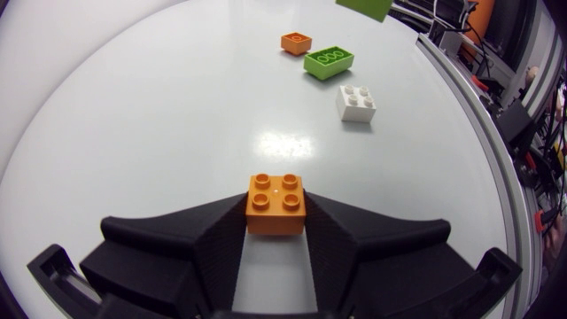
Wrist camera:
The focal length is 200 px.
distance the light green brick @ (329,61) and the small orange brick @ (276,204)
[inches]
About 7.3 in apart.
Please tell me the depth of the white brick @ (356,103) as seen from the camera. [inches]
Looks like 6.6 in.
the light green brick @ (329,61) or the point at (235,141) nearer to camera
The point at (235,141), I think.
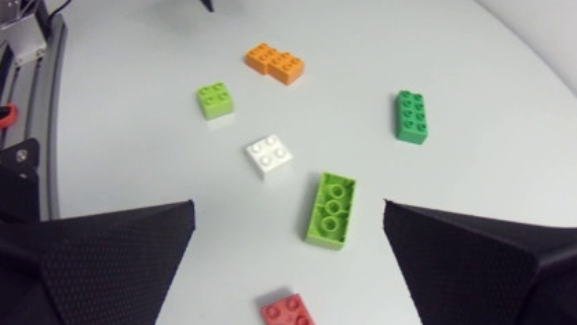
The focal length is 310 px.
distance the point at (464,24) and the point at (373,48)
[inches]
About 10.6 in apart.
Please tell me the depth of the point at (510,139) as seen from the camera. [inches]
Looks like 13.9 in.
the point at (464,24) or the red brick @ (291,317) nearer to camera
The red brick @ (291,317), I think.
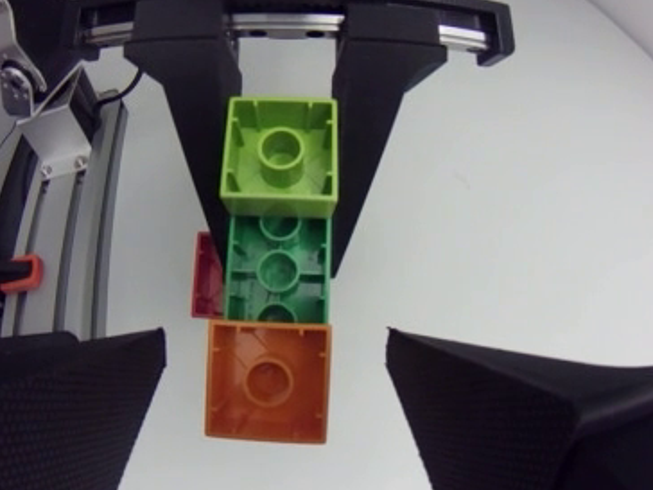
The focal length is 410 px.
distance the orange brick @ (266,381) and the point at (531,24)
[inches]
About 26.3 in apart.
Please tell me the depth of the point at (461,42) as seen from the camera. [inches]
Looks like 5.0 in.
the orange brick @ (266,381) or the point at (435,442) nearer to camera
The point at (435,442), I think.
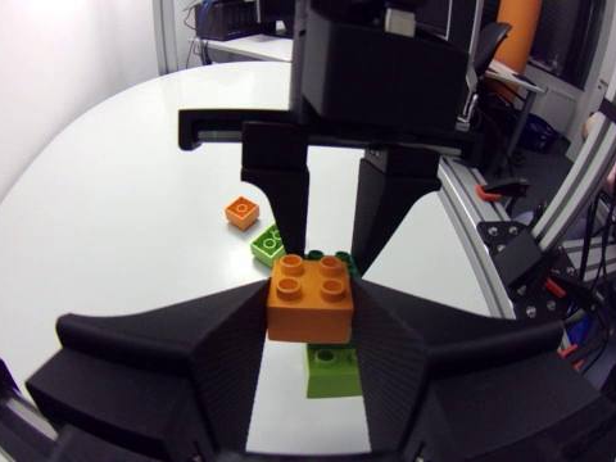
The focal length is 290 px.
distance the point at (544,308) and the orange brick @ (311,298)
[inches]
About 12.1 in apart.
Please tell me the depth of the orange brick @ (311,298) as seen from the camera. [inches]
Looks like 4.1 in.
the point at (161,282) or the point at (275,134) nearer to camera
The point at (275,134), I think.
